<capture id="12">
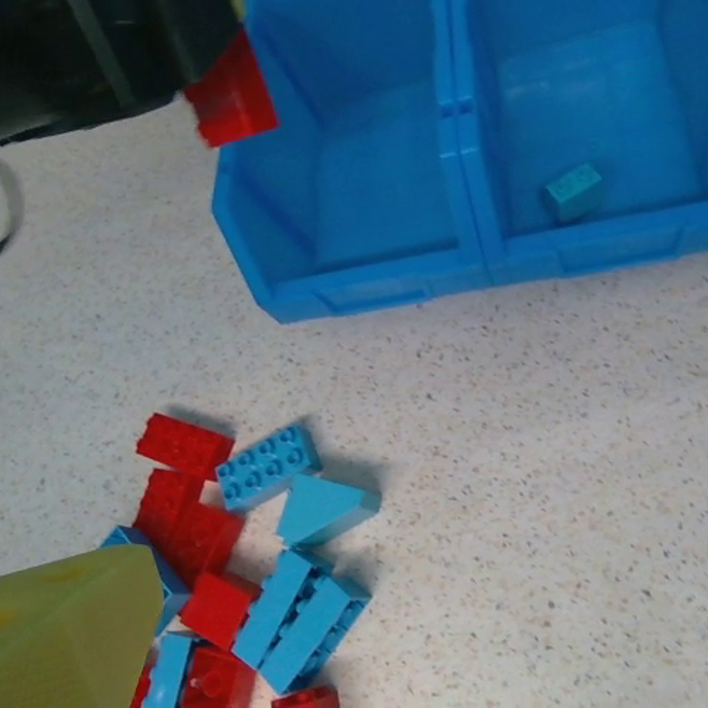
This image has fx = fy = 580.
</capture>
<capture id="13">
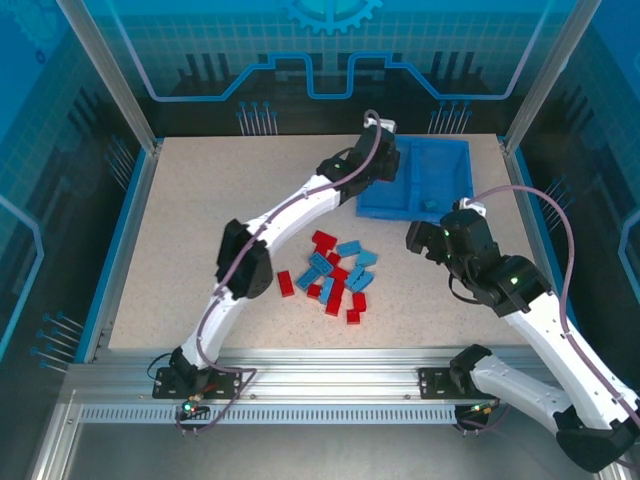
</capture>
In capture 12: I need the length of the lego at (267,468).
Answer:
6.6 cm
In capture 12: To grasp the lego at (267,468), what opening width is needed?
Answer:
3.5 cm
